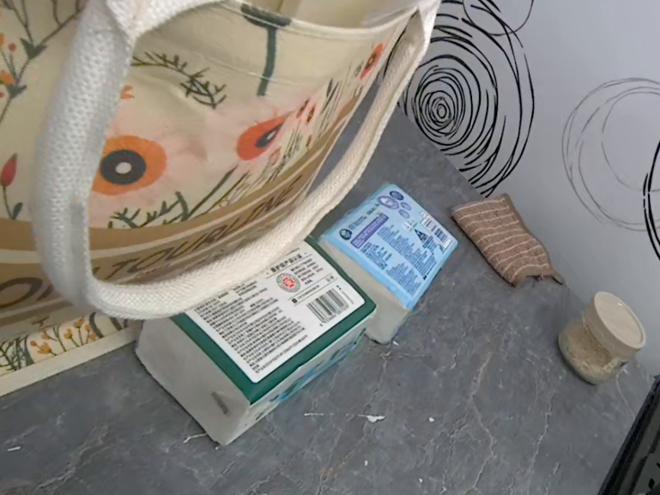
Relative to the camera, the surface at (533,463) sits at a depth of 507 millimeters.
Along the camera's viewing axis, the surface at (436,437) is 487 millimeters out.
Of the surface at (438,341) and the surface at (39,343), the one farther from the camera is the surface at (438,341).
